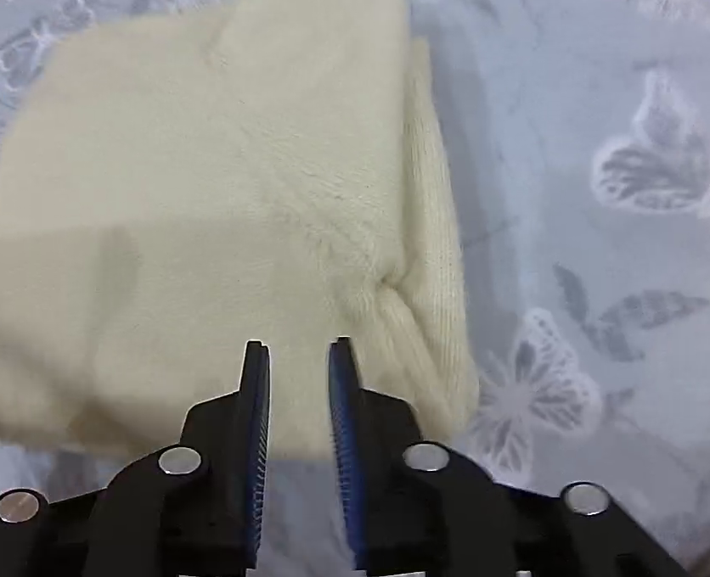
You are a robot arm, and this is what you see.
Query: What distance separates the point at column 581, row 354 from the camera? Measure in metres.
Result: 0.201
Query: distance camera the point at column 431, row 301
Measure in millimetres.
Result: 178
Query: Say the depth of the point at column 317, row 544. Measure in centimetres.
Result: 19.9
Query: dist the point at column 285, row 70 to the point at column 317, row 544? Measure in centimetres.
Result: 20.5
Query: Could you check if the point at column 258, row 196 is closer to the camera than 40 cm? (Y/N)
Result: Y.
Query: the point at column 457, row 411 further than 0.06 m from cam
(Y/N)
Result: Y.
